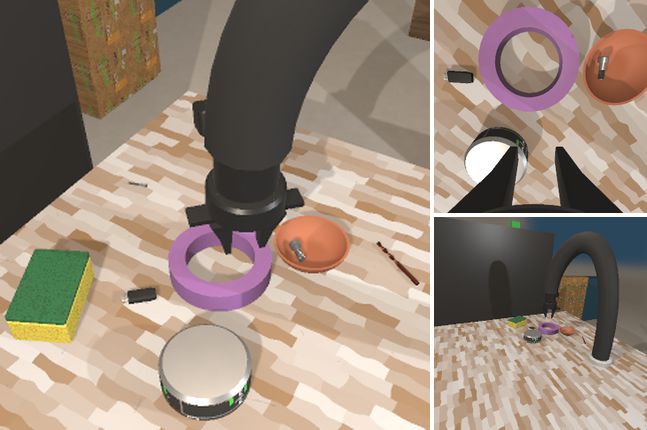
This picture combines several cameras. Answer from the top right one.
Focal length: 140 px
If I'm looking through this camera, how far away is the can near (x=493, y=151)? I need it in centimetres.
17.5 cm
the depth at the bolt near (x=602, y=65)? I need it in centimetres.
16.5 cm
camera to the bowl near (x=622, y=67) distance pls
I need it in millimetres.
177 mm
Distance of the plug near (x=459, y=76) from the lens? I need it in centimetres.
17.0 cm
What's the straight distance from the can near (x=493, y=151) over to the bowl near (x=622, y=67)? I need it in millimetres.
195 mm
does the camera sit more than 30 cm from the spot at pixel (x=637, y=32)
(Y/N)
N
